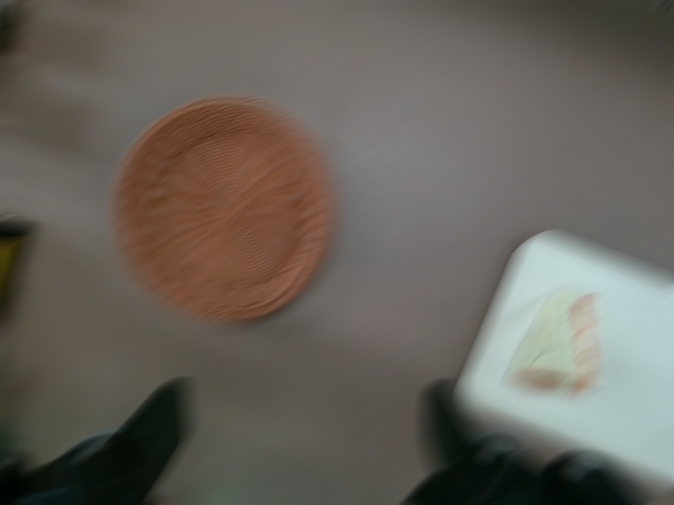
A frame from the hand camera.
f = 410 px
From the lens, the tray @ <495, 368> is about 577 millimetres away.
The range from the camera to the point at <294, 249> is 568 millimetres.
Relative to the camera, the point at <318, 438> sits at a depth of 598 millimetres.
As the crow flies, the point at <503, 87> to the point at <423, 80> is 110 millimetres.
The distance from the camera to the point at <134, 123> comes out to 587 millimetres.
